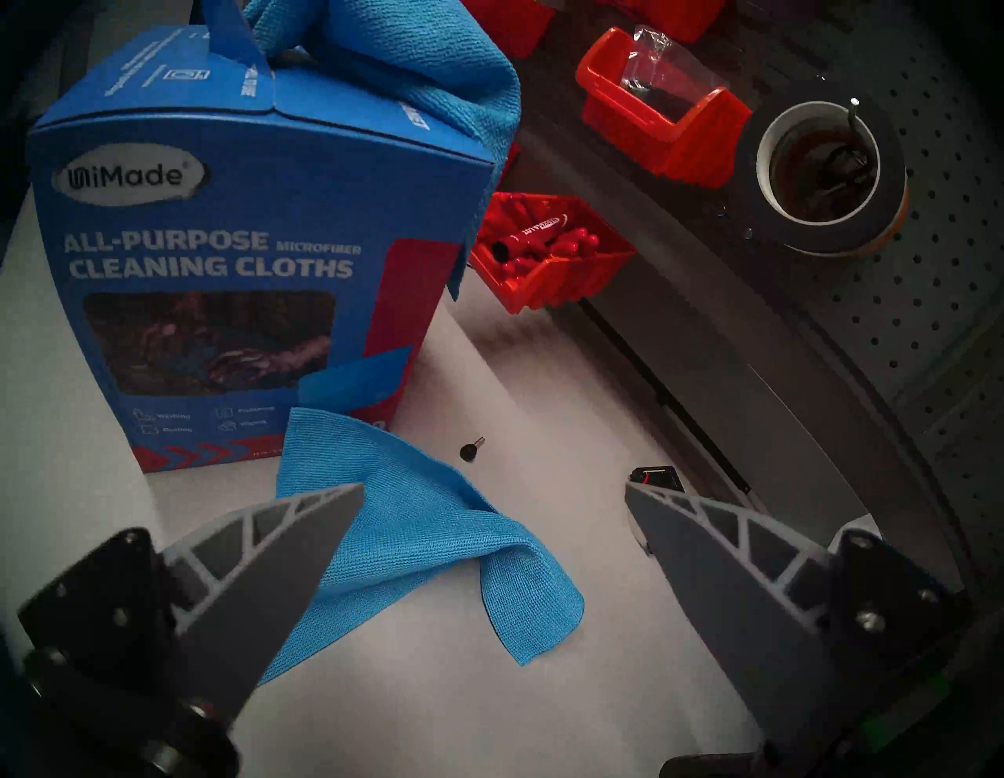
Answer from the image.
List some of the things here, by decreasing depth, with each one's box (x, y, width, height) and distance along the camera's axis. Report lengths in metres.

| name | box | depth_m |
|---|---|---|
| small black device | [629, 466, 56, 26] | 0.406 |
| red plastic bin | [462, 0, 93, 58] | 0.398 |
| red plastic bin | [469, 193, 167, 121] | 0.345 |
| red marker | [491, 214, 77, 48] | 0.318 |
| blue microfiber cloth | [262, 408, 322, 274] | 0.273 |
| red plastic bin | [576, 27, 175, 161] | 0.253 |
| clear plastic bag | [621, 25, 107, 96] | 0.249 |
| blue microfiber cloth | [245, 0, 276, 299] | 0.150 |
| blue cardboard box | [29, 3, 463, 468] | 0.136 |

